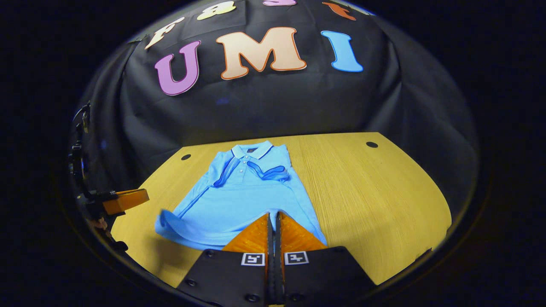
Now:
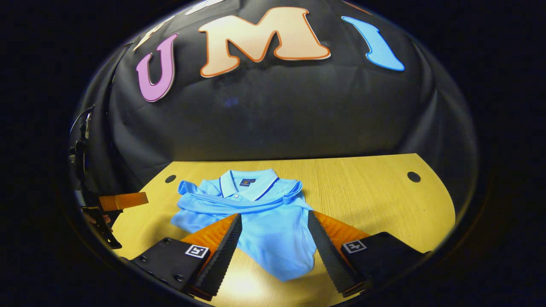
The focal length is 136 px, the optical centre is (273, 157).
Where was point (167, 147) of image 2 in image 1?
[178, 134]
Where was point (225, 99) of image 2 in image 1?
[236, 95]
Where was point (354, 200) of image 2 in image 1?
[324, 154]
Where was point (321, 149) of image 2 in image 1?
[301, 129]
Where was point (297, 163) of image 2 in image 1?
[285, 138]
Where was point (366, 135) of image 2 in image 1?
[333, 118]
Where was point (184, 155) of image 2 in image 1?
[193, 140]
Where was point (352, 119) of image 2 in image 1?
[321, 108]
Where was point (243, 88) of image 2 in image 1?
[249, 88]
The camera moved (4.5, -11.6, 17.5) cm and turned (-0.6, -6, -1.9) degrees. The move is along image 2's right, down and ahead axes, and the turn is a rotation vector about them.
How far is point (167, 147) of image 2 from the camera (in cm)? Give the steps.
Same point in image 1: (178, 134)
Lens distortion: too large to triangulate
Estimated depth ≈ 46.0 cm
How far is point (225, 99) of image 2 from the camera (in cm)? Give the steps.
Same point in image 1: (236, 95)
Lens distortion: too large to triangulate
Estimated depth ≈ 33.2 cm
